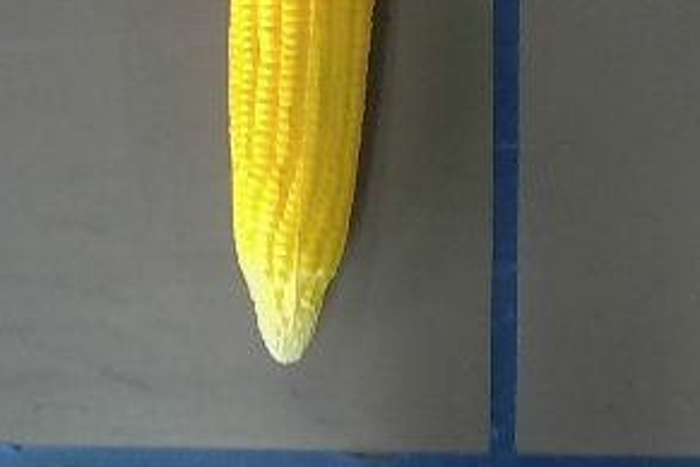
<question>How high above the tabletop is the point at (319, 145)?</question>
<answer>1.4 in</answer>
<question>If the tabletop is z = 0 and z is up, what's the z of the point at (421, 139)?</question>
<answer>0.0 in</answer>
